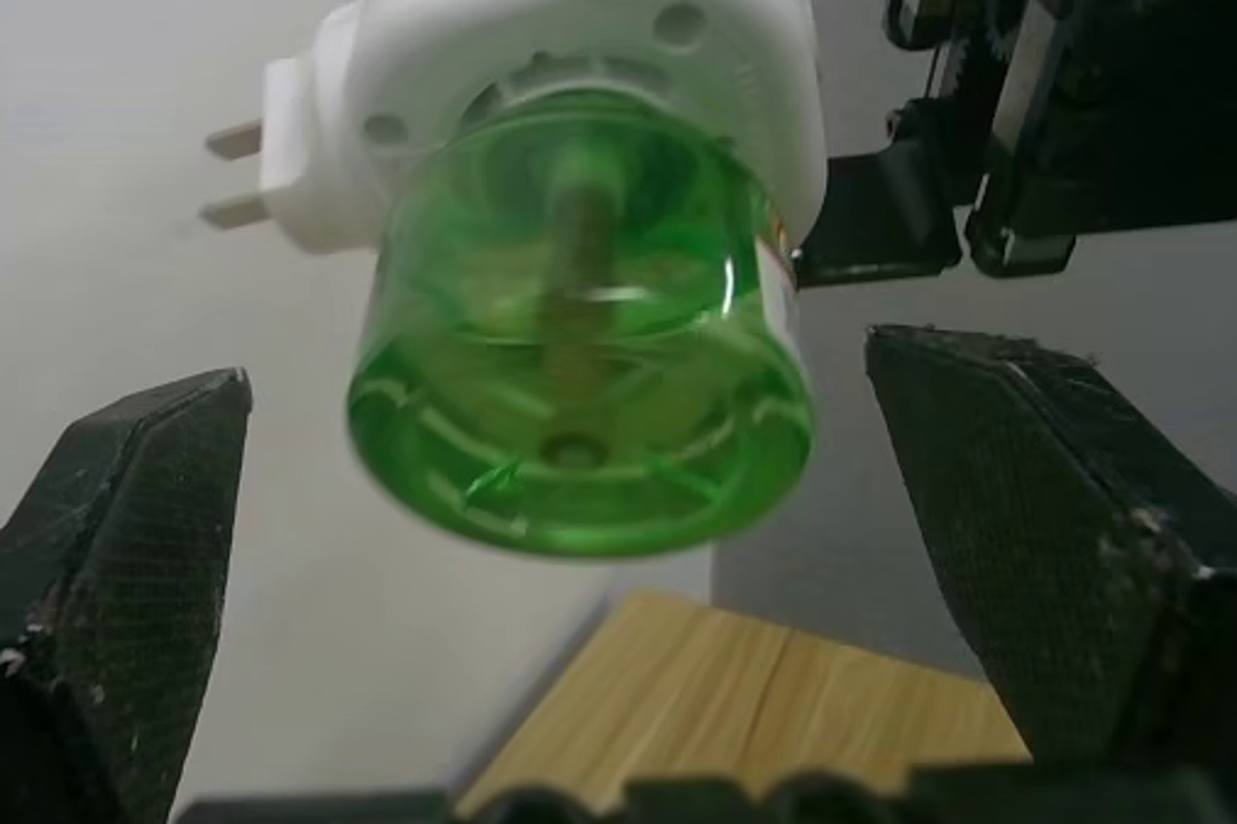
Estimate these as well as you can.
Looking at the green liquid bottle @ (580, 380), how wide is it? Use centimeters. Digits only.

4.3

